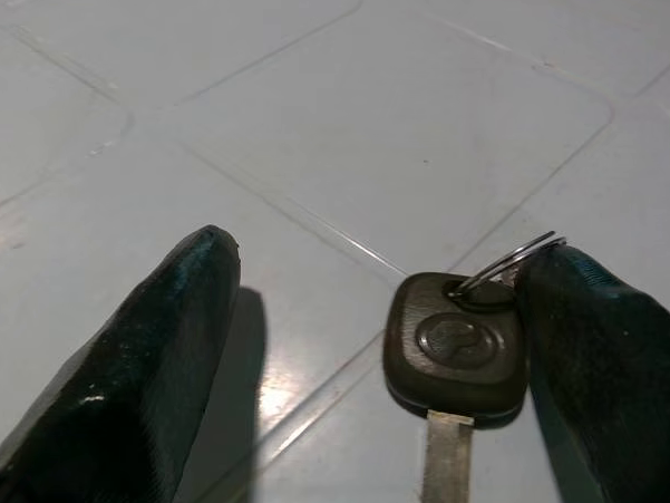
The range from the camera to the spot at pixel x=658, y=223 is 13.2 centimetres.
The image puts the key at x=456, y=355 at a depth of 9.6 centimetres.
The spot at pixel x=437, y=331 is at a depth of 10.0 centimetres.
Going straight from the key at x=456, y=355 to the spot at pixel x=317, y=203 covers 6.1 centimetres.
The distance from the camera to the spot at pixel x=553, y=155 minus the distance to the spot at pixel x=570, y=297 comes out to 6.7 centimetres.
The spot at pixel x=294, y=180 lies at roughly 13.9 centimetres from the camera.
From the spot at pixel x=66, y=264 to the spot at pixel x=553, y=155 it is 15.1 centimetres.
The spot at pixel x=66, y=264 has a depth from the camera of 12.1 centimetres.
